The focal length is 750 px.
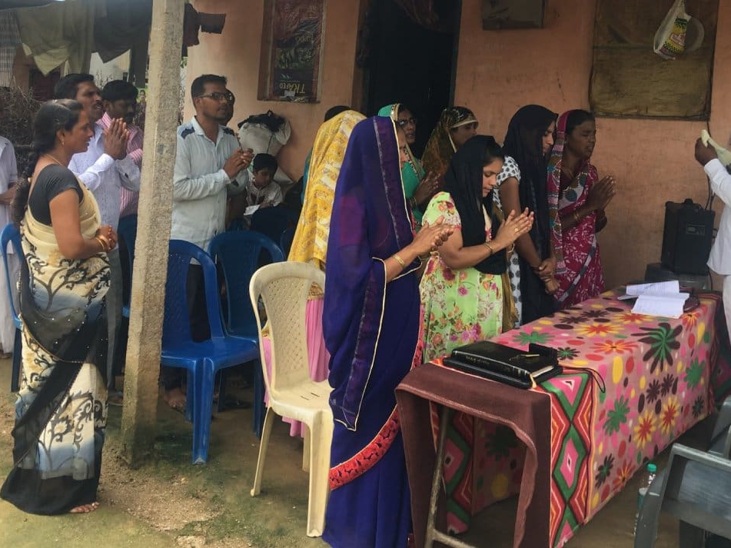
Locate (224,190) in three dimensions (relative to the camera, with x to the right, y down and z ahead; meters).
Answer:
(-0.84, -0.50, 4.50)

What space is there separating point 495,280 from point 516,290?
51 centimetres

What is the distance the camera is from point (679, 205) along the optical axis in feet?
14.4

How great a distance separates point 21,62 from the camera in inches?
515

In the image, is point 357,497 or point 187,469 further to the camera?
point 187,469

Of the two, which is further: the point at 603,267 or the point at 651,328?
the point at 603,267

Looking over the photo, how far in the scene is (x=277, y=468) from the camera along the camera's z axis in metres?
3.68

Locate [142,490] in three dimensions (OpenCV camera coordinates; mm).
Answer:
(-1015, 987, 3427)

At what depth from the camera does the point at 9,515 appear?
3162 mm

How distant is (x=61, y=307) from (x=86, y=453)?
63 cm

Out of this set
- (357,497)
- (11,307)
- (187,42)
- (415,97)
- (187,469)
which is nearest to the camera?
(357,497)

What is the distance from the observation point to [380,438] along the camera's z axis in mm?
2857

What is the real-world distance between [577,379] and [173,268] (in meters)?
2.40

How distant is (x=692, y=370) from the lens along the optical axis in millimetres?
3755

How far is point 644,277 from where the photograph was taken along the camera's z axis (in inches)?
191

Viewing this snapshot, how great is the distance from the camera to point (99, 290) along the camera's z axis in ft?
10.6

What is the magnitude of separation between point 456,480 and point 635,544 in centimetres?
75

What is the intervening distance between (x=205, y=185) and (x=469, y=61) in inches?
94.2

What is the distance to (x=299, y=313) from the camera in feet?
11.5

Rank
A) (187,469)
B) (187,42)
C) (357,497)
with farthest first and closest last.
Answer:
(187,42) → (187,469) → (357,497)

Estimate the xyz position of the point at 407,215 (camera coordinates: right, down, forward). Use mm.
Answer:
(162, -224, 2881)

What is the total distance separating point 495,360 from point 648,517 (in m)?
0.69

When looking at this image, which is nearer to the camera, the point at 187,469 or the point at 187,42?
the point at 187,469
